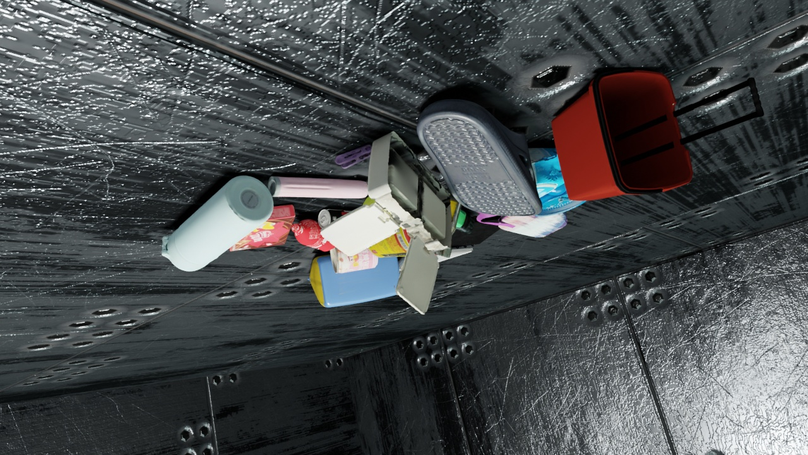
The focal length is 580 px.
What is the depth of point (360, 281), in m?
1.14
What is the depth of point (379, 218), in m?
0.65
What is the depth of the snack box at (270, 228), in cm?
87.9
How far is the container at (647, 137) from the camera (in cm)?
67.2
